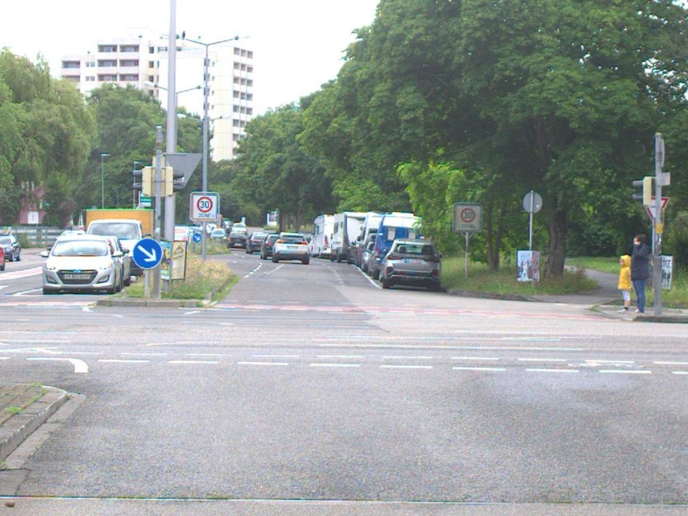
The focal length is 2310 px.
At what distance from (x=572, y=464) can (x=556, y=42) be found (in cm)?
5056

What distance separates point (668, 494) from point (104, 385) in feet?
24.5

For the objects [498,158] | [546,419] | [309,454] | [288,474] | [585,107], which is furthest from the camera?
[498,158]

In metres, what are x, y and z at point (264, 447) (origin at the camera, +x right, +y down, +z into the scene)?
(-0.54, 1.27, 15.53)

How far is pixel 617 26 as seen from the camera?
64.4 meters

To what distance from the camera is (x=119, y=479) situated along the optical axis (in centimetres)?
1392

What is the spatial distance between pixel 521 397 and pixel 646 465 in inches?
153

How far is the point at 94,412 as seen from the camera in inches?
702

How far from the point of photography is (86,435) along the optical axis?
52.9ft

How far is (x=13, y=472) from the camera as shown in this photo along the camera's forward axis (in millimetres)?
14156

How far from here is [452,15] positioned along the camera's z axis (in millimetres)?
67474

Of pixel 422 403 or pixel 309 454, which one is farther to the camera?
pixel 422 403

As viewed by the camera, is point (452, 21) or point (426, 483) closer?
point (426, 483)

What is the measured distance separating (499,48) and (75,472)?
52.1m

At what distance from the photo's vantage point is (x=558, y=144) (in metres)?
68.6

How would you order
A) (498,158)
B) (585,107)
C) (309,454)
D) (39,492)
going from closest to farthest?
(39,492), (309,454), (585,107), (498,158)

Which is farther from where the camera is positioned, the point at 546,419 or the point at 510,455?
the point at 546,419

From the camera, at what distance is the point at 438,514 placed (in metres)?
12.9

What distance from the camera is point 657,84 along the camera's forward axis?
6447 centimetres

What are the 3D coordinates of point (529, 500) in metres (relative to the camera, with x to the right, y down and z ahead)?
(1.09, 1.41, 13.59)

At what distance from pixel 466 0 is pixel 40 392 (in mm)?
49152

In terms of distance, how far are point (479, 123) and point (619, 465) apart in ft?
186

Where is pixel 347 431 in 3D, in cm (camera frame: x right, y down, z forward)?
(2, 123, 1658)
